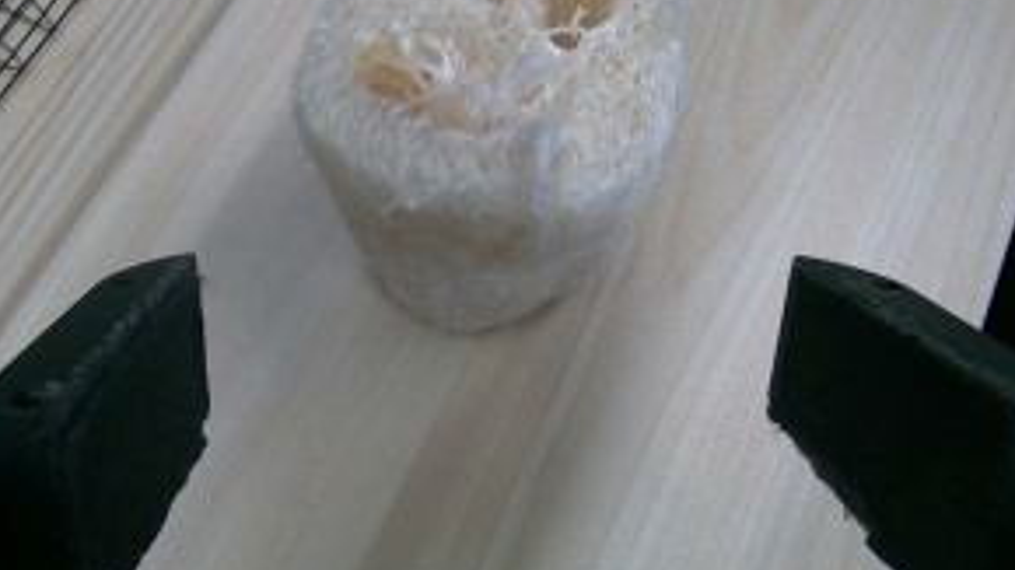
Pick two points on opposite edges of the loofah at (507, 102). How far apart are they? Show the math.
Actual size ~ 5.7 cm
Edge pixels: (334, 189), (678, 17)
Apparent size = sqrt((678 - 334)**2 + (189 - 17)**2) = 385 px
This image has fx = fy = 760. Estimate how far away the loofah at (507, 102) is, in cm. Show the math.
Distance = focal length * actual size / apparent size = 760 * 5.7 / 385 = 11.3 cm
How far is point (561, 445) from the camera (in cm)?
17.4
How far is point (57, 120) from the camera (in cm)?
19.9
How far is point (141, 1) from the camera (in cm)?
20.9
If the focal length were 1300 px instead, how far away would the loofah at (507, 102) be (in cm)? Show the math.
Distance = focal length * actual size / apparent size = 1300 * 5.7 / 385 = 19.2 cm
